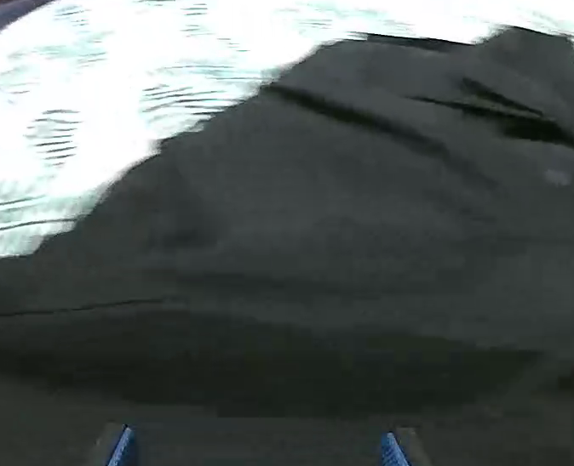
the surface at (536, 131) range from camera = 32 cm
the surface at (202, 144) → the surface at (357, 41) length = 20 cm
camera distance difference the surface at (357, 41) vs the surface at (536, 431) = 24 cm
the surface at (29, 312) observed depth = 18 cm
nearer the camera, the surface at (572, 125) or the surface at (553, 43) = The surface at (572, 125)
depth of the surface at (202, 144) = 26 cm
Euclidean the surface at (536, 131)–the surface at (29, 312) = 32 cm
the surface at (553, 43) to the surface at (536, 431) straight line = 38 cm
